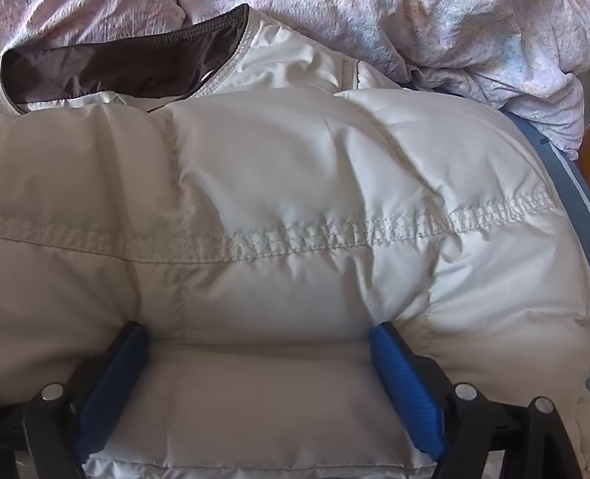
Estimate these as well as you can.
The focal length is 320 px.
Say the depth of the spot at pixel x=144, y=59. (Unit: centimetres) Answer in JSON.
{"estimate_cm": 16.5}
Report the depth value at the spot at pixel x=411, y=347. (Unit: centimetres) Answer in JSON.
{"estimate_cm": 10.6}
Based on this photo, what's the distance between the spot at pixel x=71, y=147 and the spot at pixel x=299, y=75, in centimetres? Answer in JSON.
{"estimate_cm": 13.9}
